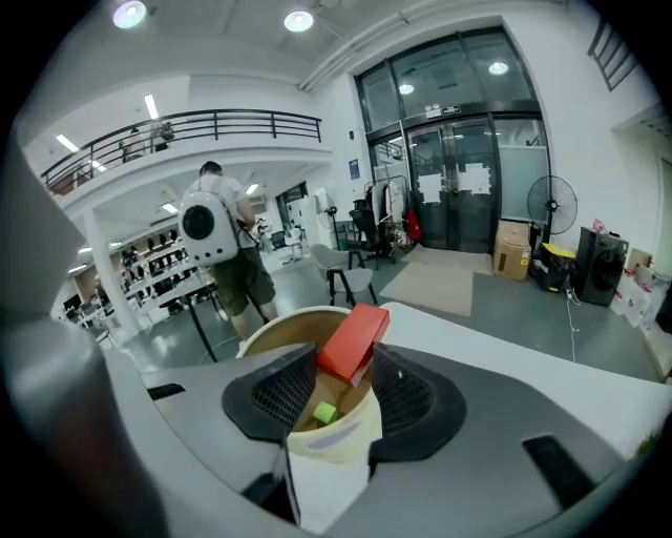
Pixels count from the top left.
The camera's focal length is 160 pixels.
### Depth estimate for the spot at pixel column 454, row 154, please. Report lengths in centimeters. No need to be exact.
Around 214 cm.

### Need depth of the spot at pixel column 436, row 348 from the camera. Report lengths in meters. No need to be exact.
Close to 0.32 m.

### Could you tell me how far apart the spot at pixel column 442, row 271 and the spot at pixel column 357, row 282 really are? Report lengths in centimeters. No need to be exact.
It's about 157 cm.

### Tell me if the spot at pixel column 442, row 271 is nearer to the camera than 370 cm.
yes

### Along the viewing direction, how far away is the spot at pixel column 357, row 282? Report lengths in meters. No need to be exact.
About 1.36 m.

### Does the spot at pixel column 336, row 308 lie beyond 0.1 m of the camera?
yes

